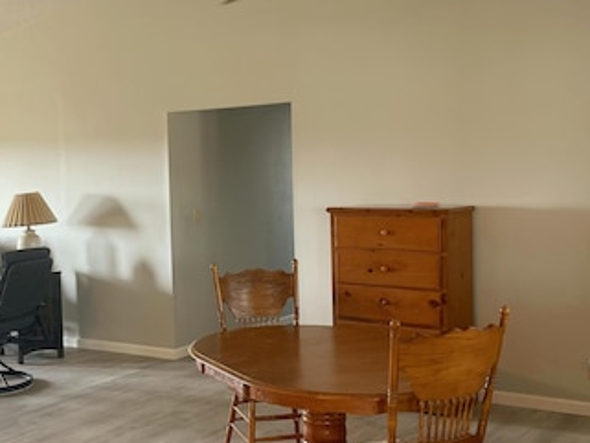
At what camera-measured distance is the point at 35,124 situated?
7139mm

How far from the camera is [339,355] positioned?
3.47m

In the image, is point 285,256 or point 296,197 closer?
point 296,197

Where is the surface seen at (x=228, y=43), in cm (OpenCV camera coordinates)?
(-50, -135, 623)

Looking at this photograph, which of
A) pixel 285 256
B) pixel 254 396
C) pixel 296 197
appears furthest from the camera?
pixel 285 256

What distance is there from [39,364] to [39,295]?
2.44 ft

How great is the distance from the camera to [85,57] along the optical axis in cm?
682

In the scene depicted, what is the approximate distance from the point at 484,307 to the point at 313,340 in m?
1.99

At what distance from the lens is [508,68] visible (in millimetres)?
5270

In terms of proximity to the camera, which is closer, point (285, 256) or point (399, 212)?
point (399, 212)

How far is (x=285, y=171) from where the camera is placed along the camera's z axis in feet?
26.4

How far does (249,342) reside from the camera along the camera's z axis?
3.74m

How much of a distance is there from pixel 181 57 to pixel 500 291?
2.94m

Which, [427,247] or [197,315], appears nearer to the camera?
[427,247]

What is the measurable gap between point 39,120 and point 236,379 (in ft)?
15.3

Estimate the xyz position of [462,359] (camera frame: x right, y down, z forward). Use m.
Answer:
(0.54, 0.45, 2.81)

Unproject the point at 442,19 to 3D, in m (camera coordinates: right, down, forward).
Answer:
(0.92, -1.29, 5.43)

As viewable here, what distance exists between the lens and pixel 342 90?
581cm

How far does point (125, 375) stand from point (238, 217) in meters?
1.94

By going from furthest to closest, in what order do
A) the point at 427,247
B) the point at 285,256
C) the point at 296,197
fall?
1. the point at 285,256
2. the point at 296,197
3. the point at 427,247

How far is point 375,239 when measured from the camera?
17.1 feet

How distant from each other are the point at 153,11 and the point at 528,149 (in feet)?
10.1

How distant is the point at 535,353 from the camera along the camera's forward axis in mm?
5301
